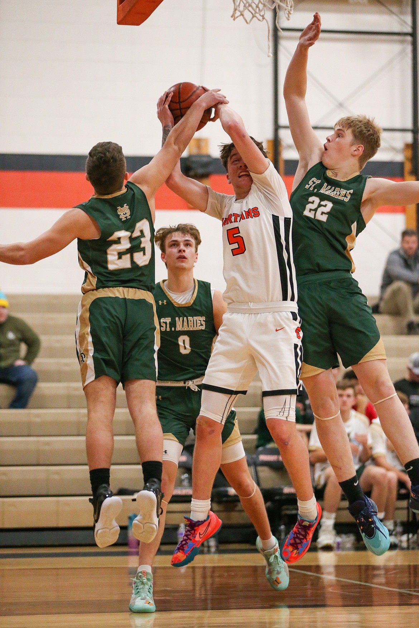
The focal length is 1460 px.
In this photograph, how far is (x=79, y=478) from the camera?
51.9ft

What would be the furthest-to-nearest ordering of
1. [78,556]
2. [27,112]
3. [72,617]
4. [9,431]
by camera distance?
[27,112]
[9,431]
[78,556]
[72,617]

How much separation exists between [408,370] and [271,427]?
862 centimetres

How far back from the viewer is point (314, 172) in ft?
29.6

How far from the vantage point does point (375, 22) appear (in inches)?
1013

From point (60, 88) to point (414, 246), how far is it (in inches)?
246

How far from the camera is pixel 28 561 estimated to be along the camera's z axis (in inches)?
495

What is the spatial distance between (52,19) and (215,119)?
49.7ft

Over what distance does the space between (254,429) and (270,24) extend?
9.08 m

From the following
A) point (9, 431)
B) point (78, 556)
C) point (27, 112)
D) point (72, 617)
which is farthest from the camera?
point (27, 112)

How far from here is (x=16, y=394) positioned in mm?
17797

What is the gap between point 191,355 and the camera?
10141mm

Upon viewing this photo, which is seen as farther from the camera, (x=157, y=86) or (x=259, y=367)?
(x=157, y=86)

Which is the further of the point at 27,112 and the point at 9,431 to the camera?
the point at 27,112

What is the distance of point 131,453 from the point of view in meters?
16.5

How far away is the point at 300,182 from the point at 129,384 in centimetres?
190

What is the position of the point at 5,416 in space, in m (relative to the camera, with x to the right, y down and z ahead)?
(-2.37, 1.19, 16.94)

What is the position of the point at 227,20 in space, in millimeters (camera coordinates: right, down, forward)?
(310, -4925, 24578)

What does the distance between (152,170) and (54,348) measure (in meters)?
12.0

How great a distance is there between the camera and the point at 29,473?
51.7ft

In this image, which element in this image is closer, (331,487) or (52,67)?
(331,487)

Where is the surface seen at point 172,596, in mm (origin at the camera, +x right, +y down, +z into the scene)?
(-232, 1753, 9070)

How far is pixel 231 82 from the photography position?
80.5ft
